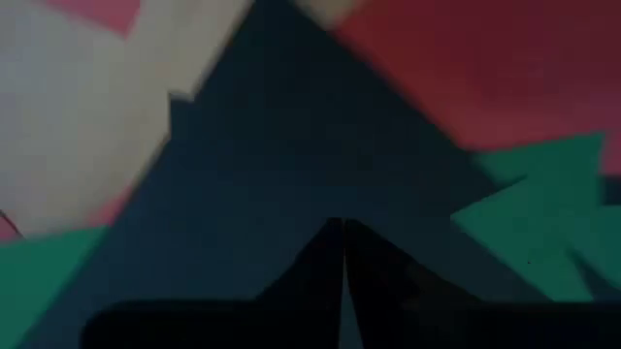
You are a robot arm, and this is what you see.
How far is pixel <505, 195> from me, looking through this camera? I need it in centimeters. Approx. 15.1 centimeters.
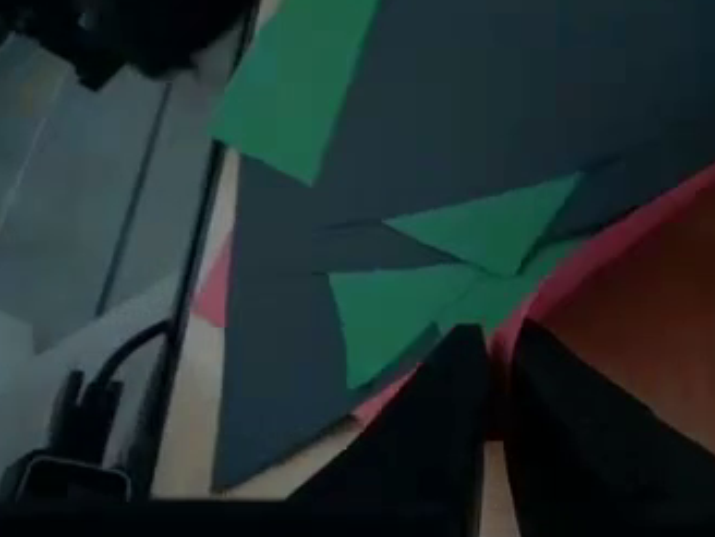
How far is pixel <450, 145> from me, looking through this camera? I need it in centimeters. Approx. 26.4 centimeters.
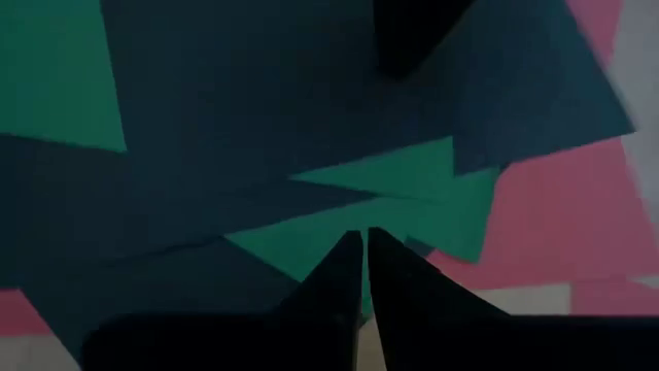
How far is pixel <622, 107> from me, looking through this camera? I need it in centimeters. Approx. 19.6 centimeters.
